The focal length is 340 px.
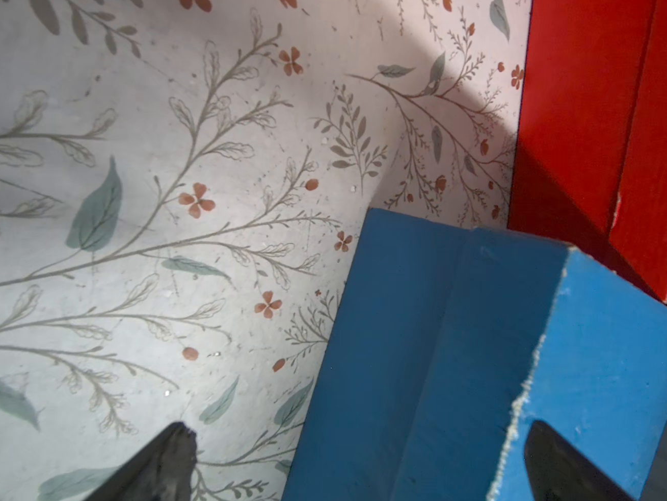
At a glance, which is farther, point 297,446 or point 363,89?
point 297,446

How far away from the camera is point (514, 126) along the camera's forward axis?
273 millimetres

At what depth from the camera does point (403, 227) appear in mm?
186

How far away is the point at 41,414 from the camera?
0.145 m

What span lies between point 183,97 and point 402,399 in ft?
0.529

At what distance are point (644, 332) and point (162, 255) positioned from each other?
26.5cm

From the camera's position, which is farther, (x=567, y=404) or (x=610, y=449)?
(x=610, y=449)

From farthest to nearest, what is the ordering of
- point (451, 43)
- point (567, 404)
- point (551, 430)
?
1. point (451, 43)
2. point (567, 404)
3. point (551, 430)

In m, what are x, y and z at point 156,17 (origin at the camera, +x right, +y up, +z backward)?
(-0.067, 0.083, -0.134)

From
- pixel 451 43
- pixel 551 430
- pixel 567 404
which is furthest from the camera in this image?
pixel 451 43

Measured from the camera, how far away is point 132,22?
5.13 inches

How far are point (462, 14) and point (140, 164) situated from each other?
209 mm

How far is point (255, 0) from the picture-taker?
150 millimetres

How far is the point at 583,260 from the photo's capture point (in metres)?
0.128

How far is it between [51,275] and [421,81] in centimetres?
20.7

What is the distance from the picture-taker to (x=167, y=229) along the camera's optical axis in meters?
0.153

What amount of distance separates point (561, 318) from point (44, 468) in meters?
0.215

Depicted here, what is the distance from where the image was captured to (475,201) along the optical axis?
265 millimetres

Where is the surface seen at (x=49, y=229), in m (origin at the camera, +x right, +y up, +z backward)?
(-0.103, 0.007, -0.133)

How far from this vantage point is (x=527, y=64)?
260 millimetres

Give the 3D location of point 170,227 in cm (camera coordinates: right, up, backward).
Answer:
(-7.0, 0.9, -15.4)

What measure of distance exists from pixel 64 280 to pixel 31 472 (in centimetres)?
7.5

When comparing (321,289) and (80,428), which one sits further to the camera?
(321,289)
